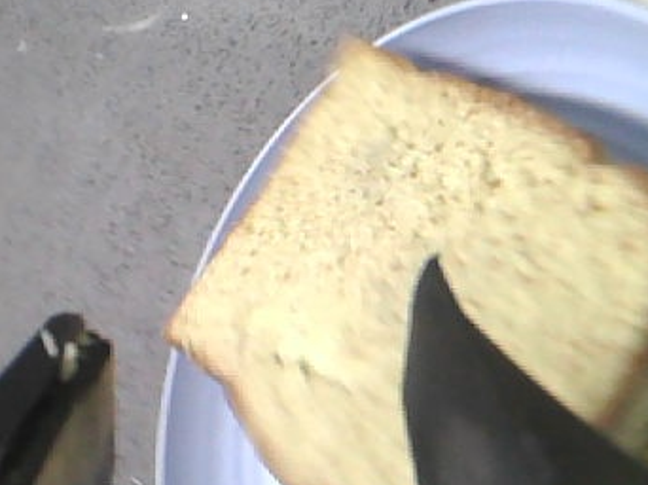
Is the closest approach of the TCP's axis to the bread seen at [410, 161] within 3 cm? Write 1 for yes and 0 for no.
0
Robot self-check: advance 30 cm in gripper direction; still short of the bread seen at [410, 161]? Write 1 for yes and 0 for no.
0
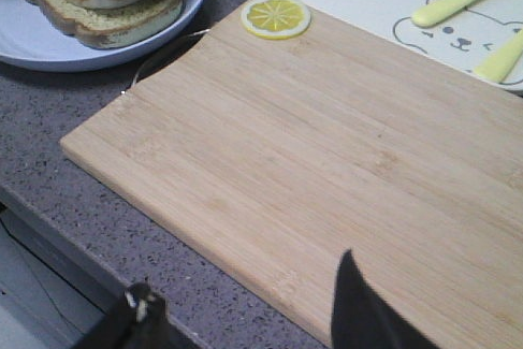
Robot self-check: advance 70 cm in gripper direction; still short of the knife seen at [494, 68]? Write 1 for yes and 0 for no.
0
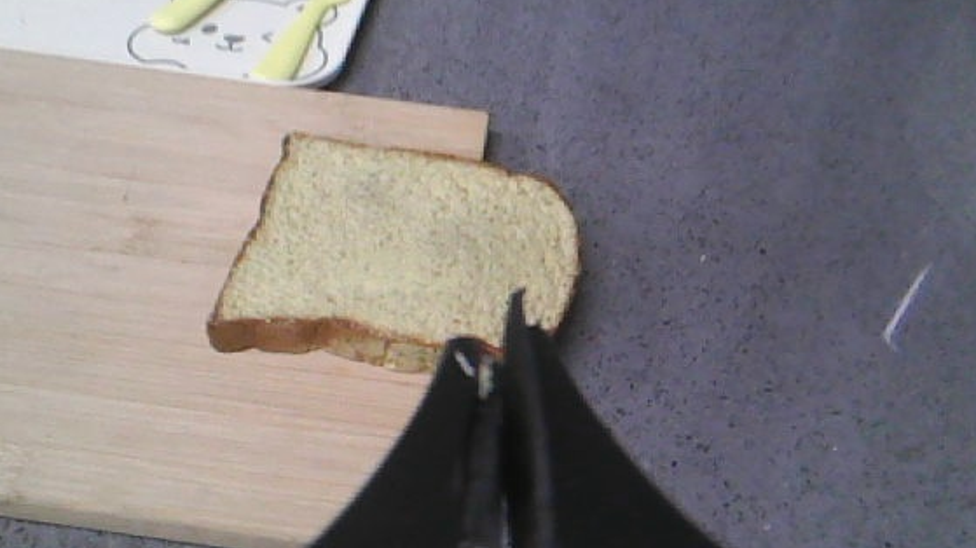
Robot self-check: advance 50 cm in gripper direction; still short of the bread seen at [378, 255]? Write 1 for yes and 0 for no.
0
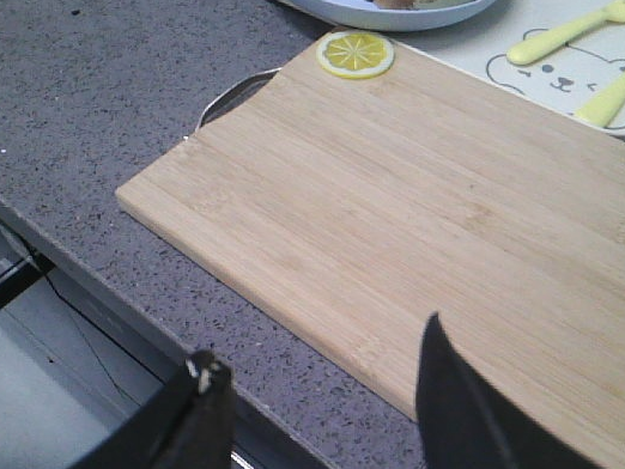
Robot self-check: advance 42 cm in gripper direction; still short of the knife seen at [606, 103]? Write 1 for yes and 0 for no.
0
